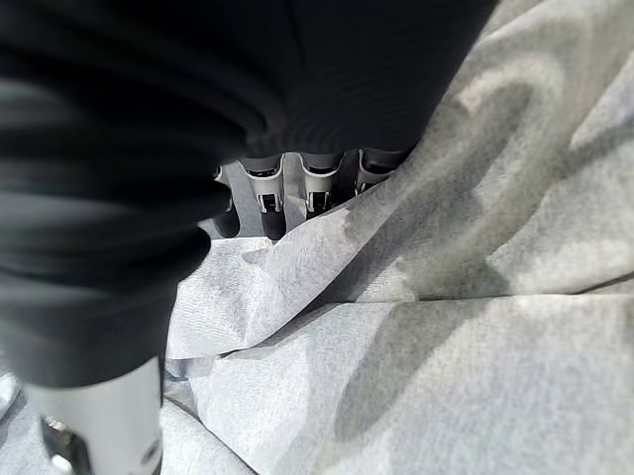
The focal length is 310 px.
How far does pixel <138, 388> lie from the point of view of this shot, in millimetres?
68
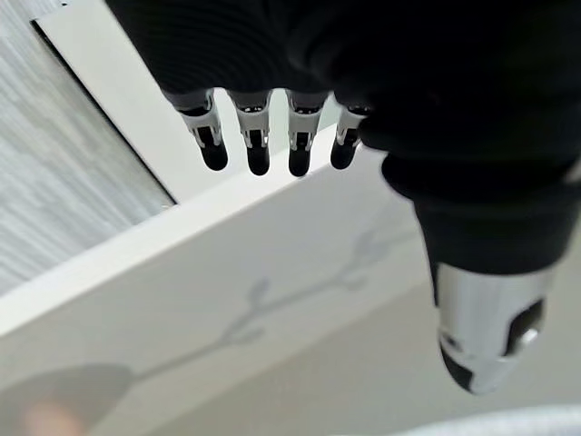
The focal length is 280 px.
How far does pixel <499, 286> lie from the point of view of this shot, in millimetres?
99
